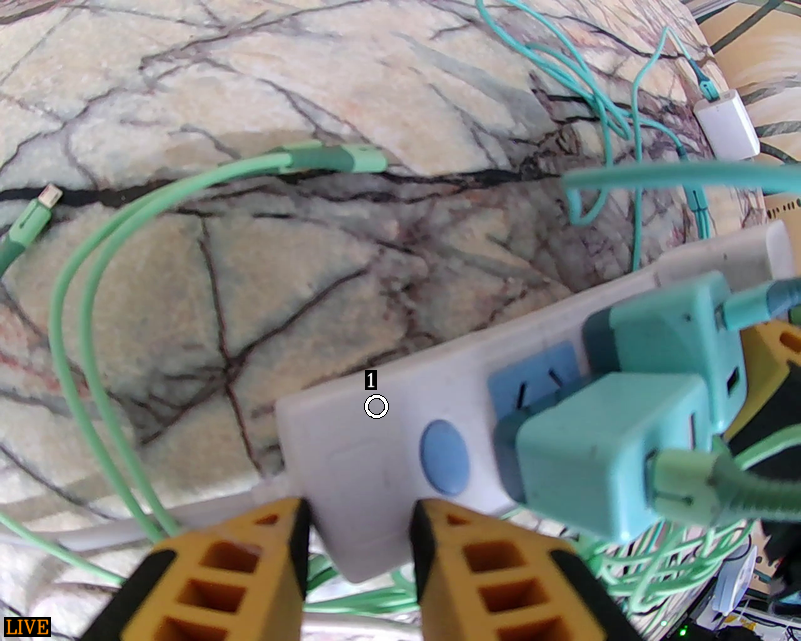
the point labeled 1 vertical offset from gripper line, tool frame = up 2 cm
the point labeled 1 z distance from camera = 9 cm
